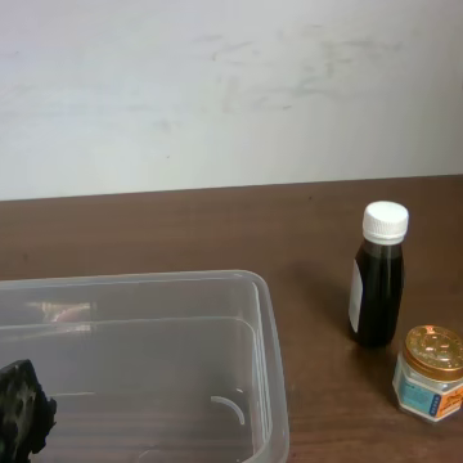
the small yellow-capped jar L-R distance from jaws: right by 12 cm
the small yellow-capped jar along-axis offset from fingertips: 13 cm
